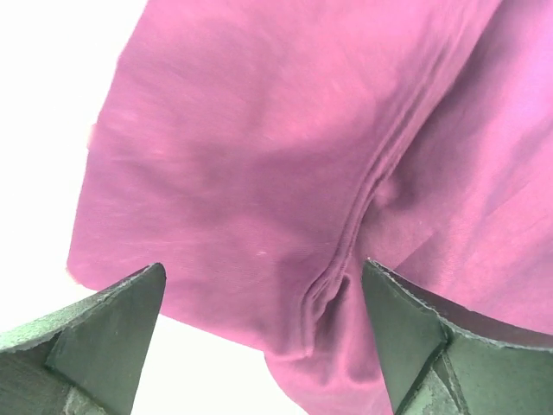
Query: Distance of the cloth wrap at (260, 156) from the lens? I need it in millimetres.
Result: 205
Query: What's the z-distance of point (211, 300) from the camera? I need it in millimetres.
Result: 232
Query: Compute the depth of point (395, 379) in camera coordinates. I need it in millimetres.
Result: 108
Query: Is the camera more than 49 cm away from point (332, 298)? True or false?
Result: false
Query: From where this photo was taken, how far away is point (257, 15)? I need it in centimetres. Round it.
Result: 18
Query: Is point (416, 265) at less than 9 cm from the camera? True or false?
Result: false
